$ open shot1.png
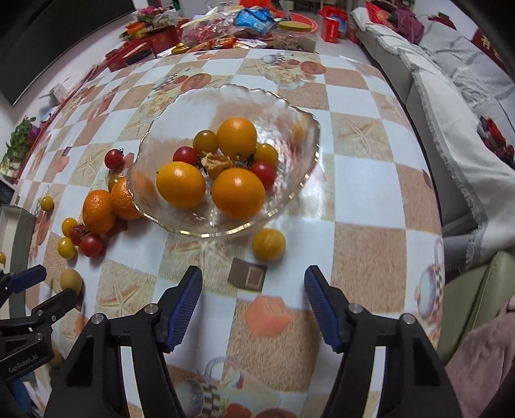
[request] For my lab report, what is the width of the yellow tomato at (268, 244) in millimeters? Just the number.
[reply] 22
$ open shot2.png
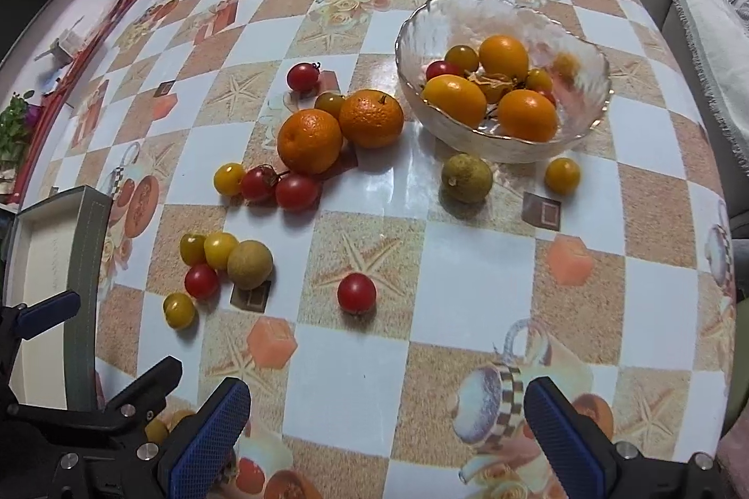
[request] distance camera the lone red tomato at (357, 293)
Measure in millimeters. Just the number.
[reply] 159
